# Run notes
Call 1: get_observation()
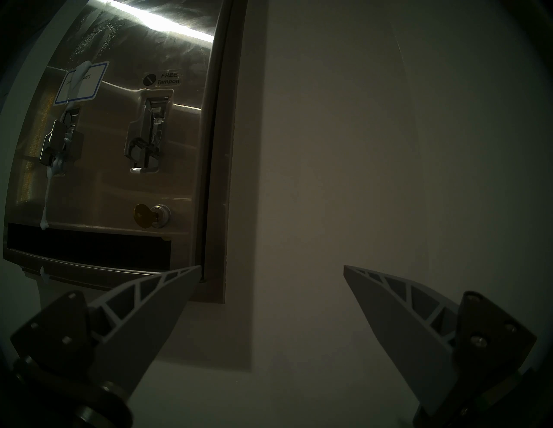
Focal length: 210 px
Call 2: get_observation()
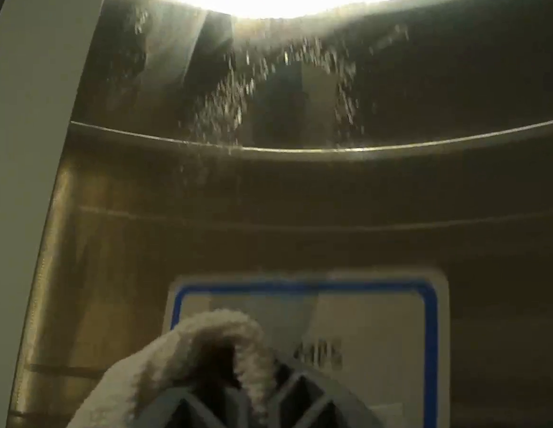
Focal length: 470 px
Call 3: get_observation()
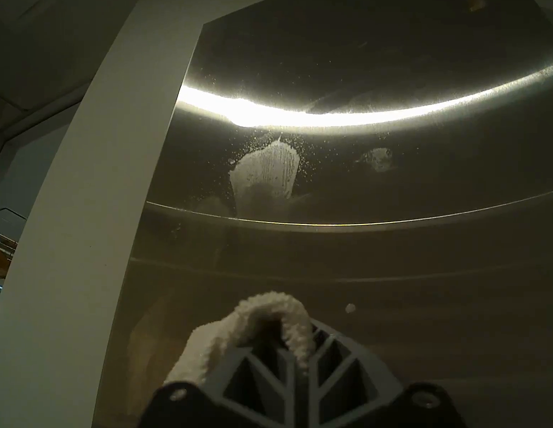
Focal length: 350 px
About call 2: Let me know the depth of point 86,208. 18.4cm
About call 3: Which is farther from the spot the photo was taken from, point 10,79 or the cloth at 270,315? point 10,79
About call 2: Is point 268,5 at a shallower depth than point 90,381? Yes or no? no
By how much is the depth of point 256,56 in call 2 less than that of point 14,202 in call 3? 274.4cm
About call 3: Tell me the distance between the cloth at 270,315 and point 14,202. 365.2cm
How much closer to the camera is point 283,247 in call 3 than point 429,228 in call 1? 5.6cm
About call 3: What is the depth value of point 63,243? 38.7cm
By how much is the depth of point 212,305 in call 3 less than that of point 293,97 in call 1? 7.4cm
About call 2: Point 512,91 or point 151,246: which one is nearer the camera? point 512,91
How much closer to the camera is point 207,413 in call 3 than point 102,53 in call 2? 16.3cm
